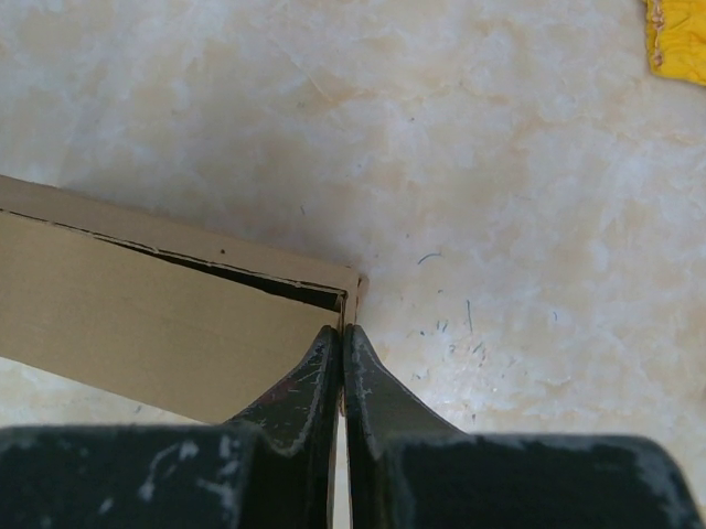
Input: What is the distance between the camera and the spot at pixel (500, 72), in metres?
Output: around 0.369 metres
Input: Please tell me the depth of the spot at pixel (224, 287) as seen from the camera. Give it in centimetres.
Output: around 17.8 centimetres
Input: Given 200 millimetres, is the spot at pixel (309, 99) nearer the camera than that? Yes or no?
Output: no
